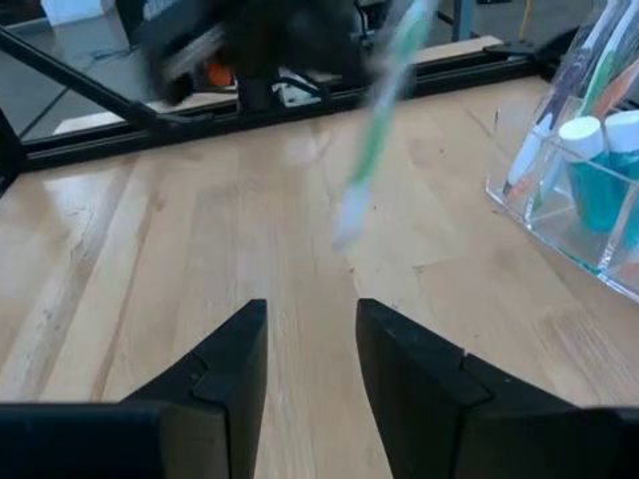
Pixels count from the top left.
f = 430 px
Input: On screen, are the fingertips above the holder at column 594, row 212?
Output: no
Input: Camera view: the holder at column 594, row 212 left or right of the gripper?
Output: right
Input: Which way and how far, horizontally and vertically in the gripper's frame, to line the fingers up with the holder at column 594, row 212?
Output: right by 21.0 centimetres; down by 2.7 centimetres
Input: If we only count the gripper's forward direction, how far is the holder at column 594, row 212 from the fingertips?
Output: ~18.4 centimetres
